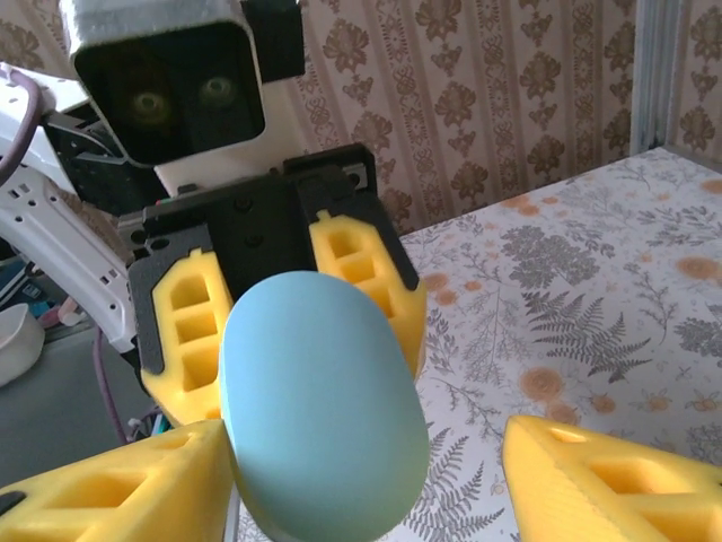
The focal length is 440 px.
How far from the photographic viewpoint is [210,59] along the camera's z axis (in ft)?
0.36

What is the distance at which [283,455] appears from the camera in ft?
0.28

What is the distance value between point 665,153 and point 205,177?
77.8cm

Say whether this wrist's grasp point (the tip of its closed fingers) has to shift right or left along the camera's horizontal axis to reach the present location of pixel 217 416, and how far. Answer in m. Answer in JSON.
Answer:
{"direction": "left", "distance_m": 0.038}

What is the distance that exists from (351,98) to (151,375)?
2.097 feet

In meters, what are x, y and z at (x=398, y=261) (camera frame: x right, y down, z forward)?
(0.010, -0.003, 0.134)

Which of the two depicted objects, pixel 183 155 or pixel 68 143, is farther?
pixel 68 143

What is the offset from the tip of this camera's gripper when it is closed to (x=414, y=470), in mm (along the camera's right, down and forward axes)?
(9, 6, -2)

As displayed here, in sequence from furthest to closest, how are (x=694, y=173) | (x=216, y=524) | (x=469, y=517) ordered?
1. (x=694, y=173)
2. (x=469, y=517)
3. (x=216, y=524)

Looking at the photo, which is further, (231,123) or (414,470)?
(231,123)

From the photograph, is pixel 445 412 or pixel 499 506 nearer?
pixel 499 506

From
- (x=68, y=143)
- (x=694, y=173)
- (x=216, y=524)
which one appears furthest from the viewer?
(x=694, y=173)

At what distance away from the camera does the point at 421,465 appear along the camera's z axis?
0.09 meters

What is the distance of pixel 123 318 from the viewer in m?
0.42

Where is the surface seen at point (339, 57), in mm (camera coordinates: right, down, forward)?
(-37, -314, 645)

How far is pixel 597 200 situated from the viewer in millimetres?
651

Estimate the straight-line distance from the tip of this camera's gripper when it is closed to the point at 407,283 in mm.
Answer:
50

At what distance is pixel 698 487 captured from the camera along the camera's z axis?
62 millimetres

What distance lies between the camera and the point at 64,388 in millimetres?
677

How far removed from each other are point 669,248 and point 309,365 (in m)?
0.58

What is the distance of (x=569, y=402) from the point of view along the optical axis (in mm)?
413

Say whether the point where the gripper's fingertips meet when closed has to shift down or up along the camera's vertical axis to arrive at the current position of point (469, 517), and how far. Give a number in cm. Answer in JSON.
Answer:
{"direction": "down", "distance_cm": 16.7}

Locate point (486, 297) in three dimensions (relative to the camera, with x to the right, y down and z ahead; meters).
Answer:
(0.155, 0.034, 0.558)

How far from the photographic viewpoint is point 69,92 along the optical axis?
0.27 metres

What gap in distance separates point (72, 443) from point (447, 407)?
1.617ft

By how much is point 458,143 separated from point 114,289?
564 millimetres

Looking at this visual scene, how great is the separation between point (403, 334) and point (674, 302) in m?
0.47
